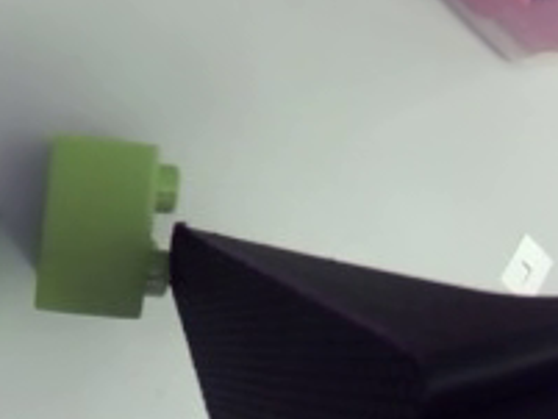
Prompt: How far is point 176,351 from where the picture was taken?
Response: about 0.144m

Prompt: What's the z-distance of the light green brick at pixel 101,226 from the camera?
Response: about 0.111m

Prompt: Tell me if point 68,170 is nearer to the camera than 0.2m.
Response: yes

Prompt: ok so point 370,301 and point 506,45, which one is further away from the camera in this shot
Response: point 506,45

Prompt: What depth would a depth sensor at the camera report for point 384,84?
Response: about 0.157m

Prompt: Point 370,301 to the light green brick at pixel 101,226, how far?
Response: about 0.057m

